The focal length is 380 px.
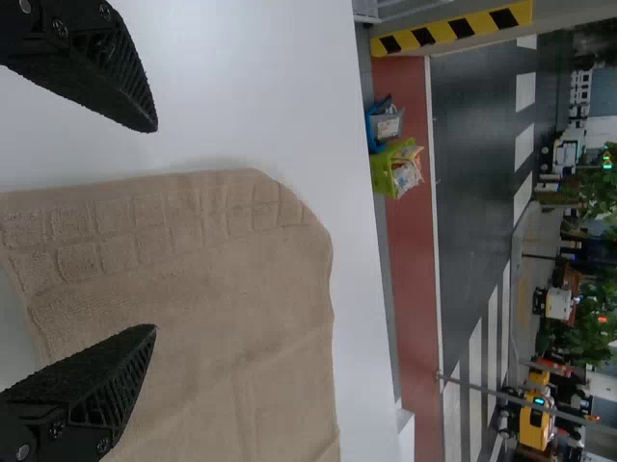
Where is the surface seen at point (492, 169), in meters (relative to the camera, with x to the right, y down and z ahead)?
(2.324, -0.727, 4.751)

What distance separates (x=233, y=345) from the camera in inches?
15.07

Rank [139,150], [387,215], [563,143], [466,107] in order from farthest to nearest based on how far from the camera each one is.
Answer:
[563,143]
[466,107]
[387,215]
[139,150]

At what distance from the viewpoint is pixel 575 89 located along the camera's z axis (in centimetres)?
1039.4

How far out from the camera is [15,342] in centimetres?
23.9

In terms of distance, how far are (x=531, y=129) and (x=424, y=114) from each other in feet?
17.613

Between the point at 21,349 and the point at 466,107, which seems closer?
the point at 21,349

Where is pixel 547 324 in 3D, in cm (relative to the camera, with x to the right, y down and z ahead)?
(564.7, 230.7, 885.3)

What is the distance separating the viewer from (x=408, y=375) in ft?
9.757

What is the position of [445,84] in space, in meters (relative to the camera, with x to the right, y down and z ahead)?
(1.168, -1.215, 3.188)

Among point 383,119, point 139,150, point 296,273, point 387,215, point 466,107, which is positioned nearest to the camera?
point 139,150

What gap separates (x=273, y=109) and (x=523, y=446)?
9590 mm

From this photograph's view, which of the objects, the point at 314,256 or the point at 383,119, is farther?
the point at 383,119

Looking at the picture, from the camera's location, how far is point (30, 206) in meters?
0.240

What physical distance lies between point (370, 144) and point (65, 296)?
2012mm

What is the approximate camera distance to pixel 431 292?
3.264m

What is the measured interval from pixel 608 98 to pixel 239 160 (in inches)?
505.00

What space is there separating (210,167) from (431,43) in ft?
6.543

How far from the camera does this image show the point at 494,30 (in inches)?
69.79

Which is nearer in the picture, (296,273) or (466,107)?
(296,273)

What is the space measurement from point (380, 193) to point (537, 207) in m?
7.051

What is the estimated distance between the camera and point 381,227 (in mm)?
2399

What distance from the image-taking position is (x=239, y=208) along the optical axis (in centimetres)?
37.1
